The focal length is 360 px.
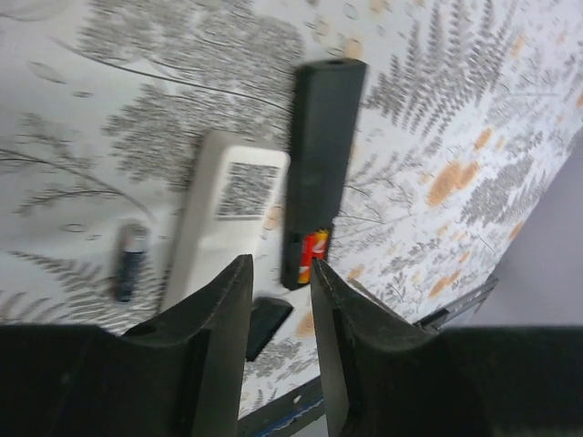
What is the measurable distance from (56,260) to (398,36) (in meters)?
0.201

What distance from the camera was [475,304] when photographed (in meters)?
0.720

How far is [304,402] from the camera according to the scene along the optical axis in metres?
0.421

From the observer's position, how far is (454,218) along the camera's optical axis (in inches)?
15.44

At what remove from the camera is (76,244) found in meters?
0.147

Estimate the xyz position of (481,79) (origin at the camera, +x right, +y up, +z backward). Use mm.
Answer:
(150, 109, -270)

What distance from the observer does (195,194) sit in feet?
0.519

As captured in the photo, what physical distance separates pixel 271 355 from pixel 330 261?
0.099 metres

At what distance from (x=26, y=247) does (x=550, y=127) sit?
0.524 meters

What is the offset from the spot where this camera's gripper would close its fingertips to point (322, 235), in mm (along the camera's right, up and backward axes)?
(26, 9, -81)

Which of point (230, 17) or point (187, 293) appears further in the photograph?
point (187, 293)

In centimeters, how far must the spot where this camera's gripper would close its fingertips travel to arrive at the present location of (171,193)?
5.9

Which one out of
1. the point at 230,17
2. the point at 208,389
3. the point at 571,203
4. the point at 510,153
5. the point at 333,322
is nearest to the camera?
the point at 208,389

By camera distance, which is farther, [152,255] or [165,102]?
[152,255]

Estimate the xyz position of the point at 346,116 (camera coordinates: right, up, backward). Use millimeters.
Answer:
(32, 54, -183)

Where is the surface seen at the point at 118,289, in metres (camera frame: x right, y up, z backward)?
(-0.077, -0.031, -0.164)

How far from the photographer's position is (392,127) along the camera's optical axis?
0.234 m

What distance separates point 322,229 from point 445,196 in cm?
18.3

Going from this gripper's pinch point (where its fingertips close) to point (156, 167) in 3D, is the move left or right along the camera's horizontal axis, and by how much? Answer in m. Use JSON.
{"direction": "left", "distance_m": 0.053}

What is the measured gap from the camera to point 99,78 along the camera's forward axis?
0.120 m

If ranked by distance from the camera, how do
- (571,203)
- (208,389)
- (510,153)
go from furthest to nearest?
1. (571,203)
2. (510,153)
3. (208,389)

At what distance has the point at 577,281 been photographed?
1.979 ft

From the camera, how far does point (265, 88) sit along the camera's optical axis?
16.1 cm

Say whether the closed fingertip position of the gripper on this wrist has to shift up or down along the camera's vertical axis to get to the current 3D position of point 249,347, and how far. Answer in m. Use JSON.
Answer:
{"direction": "down", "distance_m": 0.073}

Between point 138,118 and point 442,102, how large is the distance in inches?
8.33

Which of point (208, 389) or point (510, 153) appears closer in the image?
point (208, 389)

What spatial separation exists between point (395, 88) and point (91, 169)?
17.4 centimetres
